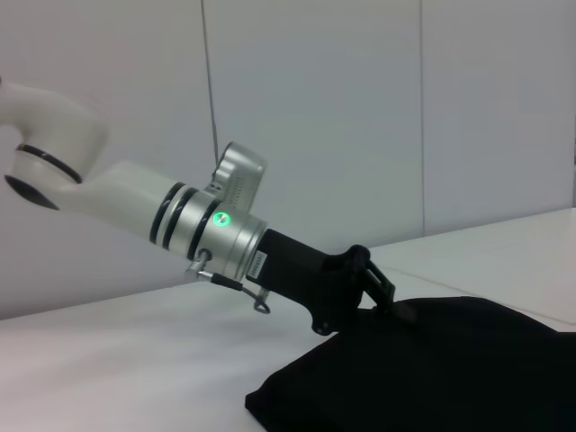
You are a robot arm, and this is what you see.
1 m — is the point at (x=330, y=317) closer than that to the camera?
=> yes
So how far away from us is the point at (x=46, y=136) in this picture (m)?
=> 0.486 m
